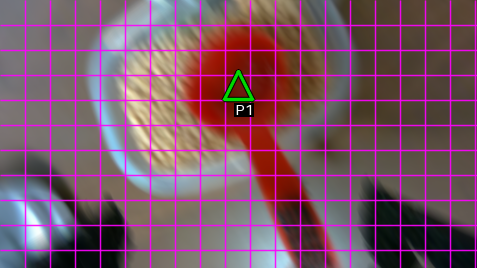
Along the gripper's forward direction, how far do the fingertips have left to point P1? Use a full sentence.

Counting only the direction the gripper points, point P1 is ahead of the jaw tips by 9.5 cm.

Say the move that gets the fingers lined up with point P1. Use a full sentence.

Depth aside, aligning with point P1 needs a move of 0.1 cm to the right and 3.1 cm up.

